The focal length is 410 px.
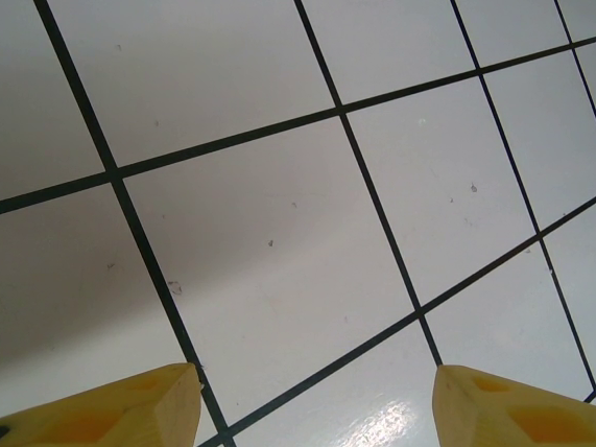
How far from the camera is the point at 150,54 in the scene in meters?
0.155

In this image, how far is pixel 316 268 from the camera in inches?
6.71

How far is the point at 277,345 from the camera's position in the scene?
0.159 m

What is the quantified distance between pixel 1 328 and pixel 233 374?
0.243ft

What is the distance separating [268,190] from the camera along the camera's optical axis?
16.7 cm

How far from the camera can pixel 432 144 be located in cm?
20.8

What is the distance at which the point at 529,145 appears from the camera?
240mm

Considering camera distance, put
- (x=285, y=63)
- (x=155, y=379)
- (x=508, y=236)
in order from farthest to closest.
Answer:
(x=508, y=236) → (x=285, y=63) → (x=155, y=379)

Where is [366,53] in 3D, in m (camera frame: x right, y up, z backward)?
(0.033, 0.081, -0.198)

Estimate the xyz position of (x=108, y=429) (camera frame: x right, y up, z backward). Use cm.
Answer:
(-3.3, -3.6, -7.1)

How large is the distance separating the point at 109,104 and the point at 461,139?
169 millimetres

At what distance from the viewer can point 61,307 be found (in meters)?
0.131

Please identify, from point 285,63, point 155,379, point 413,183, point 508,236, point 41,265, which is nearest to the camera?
point 155,379

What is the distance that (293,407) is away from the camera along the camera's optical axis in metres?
0.157

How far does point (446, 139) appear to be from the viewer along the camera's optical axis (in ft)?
0.697

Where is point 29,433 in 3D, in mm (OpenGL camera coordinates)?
(-41, -32, -63)

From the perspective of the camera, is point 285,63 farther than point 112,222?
Yes

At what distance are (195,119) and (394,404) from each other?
0.144m

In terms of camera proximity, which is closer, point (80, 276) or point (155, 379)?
point (155, 379)

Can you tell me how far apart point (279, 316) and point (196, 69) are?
0.101 metres

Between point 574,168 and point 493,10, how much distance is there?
4.34 inches

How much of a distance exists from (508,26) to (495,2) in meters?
0.016

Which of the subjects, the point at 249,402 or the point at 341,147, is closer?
the point at 249,402
